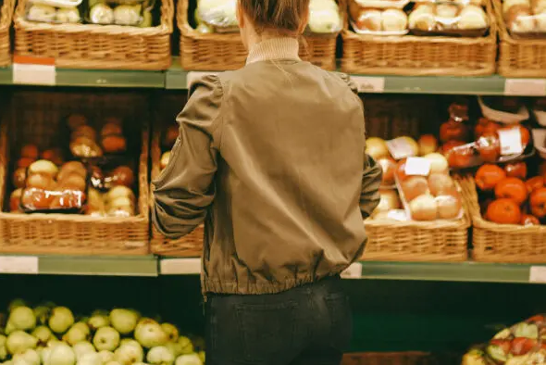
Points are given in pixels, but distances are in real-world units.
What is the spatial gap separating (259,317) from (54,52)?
116 centimetres

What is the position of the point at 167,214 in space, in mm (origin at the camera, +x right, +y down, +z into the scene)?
(-218, 66, 1760)

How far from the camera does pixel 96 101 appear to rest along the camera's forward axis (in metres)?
3.11

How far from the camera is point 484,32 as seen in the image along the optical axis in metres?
2.63

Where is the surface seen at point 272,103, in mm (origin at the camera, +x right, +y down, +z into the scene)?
(-1, -159, 1706)

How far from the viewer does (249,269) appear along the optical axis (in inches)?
69.2

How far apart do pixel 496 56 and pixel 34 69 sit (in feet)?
4.66

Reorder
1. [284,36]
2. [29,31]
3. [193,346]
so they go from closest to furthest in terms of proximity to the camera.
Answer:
1. [284,36]
2. [29,31]
3. [193,346]

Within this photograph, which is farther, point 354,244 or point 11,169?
point 11,169

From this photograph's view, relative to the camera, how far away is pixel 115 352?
276cm

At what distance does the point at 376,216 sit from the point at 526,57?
0.67 m

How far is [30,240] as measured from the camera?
8.44 ft

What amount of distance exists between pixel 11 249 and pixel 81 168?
36 centimetres

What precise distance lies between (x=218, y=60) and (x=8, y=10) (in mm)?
663

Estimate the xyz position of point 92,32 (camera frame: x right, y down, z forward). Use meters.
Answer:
(-0.53, -0.44, 2.47)

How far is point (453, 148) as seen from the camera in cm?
285

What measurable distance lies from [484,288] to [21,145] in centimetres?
185

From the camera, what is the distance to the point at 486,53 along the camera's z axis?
2629mm

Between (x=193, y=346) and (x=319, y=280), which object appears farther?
(x=193, y=346)

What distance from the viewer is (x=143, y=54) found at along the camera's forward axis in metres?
2.49

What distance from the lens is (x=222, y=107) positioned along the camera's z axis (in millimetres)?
1684

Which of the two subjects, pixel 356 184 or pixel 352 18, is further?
pixel 352 18

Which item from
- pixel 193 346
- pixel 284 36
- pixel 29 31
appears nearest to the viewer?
pixel 284 36
